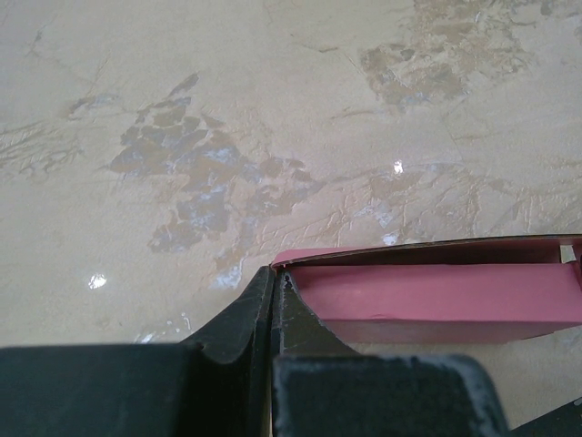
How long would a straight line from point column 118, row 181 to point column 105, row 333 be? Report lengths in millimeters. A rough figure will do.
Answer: 116 mm
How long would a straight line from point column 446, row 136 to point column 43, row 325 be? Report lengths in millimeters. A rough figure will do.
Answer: 314 mm
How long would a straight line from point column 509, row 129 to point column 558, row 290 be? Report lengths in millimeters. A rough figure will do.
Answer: 175 mm
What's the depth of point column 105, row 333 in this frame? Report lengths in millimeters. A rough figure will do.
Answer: 225 mm
